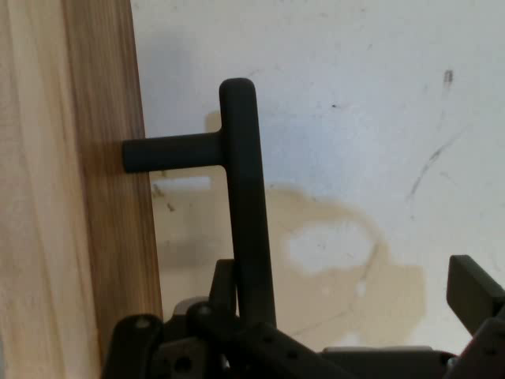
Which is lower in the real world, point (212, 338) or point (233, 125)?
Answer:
Point (233, 125) is lower.
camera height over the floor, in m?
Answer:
The camera is at 0.260 meters.
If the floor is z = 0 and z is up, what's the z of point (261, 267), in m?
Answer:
Its height is 0.068 meters.
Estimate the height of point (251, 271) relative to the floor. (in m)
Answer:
It's 0.069 meters up.
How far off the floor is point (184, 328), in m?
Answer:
Its height is 0.131 meters.
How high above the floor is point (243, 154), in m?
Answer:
It's 0.068 meters up.
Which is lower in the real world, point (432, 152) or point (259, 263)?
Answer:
Point (432, 152) is lower.
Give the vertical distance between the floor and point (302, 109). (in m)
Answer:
Its height is 0.000 meters.
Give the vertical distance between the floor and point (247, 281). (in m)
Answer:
Its height is 0.069 meters.
